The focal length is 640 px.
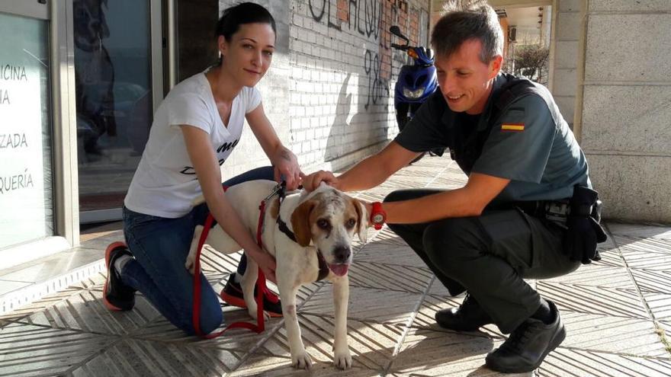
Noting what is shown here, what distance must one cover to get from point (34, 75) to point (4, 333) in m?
1.85

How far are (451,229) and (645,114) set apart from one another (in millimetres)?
4476

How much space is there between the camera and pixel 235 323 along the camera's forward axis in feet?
11.0

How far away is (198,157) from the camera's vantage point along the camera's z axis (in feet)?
10.0

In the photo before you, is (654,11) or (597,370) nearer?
(597,370)

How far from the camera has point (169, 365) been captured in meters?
2.96

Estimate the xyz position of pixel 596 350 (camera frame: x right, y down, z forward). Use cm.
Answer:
(132, 82, 325)

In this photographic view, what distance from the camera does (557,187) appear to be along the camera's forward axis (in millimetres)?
3109

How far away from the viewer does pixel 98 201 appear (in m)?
5.82

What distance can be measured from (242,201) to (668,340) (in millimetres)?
2363

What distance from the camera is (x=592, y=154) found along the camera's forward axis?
21.9ft

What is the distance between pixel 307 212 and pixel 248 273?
1.04 m

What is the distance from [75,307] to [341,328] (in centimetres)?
168

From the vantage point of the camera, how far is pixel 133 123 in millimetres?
6000

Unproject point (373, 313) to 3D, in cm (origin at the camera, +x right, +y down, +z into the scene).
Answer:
(22, 72, 370)

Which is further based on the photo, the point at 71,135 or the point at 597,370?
the point at 71,135

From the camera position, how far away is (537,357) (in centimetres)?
299

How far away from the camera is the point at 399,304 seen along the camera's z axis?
3877 mm

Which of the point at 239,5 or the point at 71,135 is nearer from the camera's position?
the point at 239,5

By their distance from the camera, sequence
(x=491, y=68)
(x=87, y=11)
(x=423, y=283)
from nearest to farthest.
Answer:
(x=491, y=68)
(x=423, y=283)
(x=87, y=11)

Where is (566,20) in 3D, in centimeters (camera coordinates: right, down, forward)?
(647, -469, 1795)

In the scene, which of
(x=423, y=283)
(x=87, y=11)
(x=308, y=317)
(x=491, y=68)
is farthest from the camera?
(x=87, y=11)

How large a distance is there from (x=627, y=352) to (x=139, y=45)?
4661 mm
